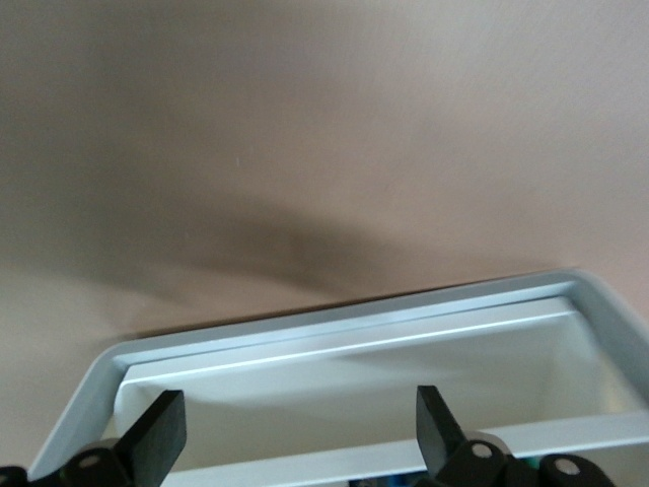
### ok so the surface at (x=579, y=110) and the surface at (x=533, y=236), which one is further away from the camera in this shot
the surface at (x=533, y=236)

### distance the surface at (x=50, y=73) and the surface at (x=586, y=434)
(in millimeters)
258 millimetres

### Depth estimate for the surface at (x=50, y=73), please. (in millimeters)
156 millimetres

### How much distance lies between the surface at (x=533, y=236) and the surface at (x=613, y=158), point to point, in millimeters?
50 millimetres

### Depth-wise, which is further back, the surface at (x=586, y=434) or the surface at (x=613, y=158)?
the surface at (x=613, y=158)

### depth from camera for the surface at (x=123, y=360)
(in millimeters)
226 millimetres

